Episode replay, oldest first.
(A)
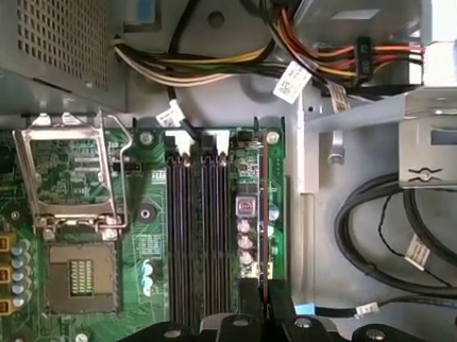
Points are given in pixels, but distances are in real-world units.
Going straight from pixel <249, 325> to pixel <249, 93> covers 162 mm.
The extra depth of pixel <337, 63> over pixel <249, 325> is 105 mm.
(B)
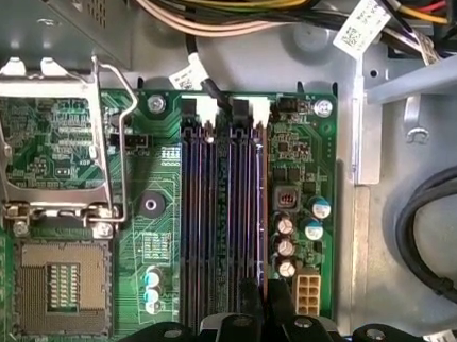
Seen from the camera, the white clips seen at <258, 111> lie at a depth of 165 mm.
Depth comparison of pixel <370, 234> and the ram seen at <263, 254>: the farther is pixel <370, 234>.
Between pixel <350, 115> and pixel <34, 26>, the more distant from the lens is pixel <350, 115>.
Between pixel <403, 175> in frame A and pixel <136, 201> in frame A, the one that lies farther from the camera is pixel <136, 201> in frame A.
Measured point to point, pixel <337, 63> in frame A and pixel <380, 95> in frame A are 30 mm apart.
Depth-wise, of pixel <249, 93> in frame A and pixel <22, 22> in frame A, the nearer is pixel <22, 22> in frame A.
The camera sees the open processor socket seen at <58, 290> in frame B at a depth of 184 mm.
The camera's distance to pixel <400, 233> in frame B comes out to 195 mm.
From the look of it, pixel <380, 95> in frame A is 224 mm from the camera.
